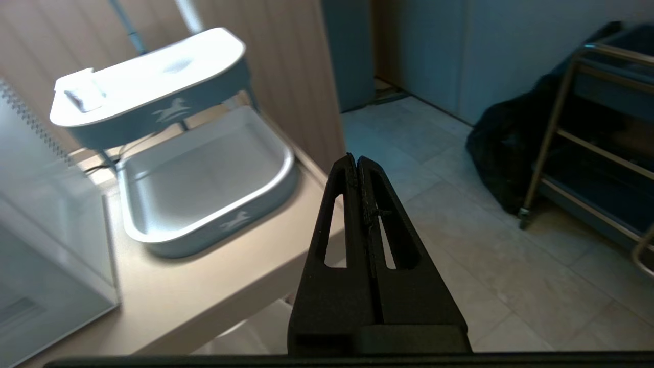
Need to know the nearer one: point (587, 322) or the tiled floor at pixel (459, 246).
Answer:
point (587, 322)
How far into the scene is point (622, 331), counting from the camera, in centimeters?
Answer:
126.3
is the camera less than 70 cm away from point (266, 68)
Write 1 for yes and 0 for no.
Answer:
0
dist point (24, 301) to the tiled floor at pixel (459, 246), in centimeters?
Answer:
156.3
